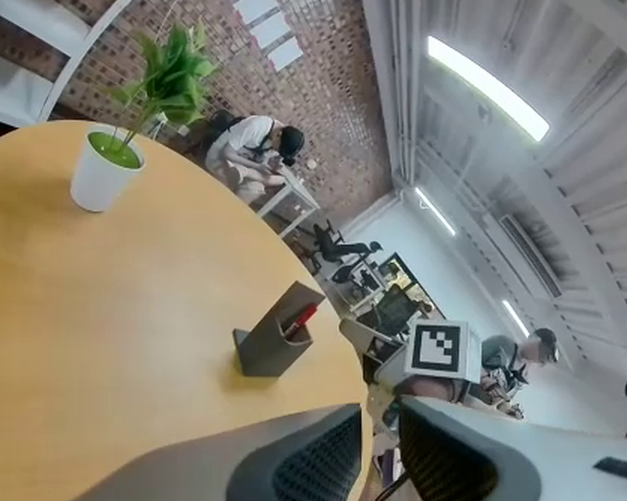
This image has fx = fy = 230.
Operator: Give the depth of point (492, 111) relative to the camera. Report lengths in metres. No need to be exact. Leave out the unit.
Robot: 1.3
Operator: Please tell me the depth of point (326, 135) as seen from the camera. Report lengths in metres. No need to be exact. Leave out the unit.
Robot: 3.0
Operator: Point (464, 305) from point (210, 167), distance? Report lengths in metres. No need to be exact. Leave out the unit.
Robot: 4.4
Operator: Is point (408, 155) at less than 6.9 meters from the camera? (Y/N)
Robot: Y.
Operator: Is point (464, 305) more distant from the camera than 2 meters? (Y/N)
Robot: Y.
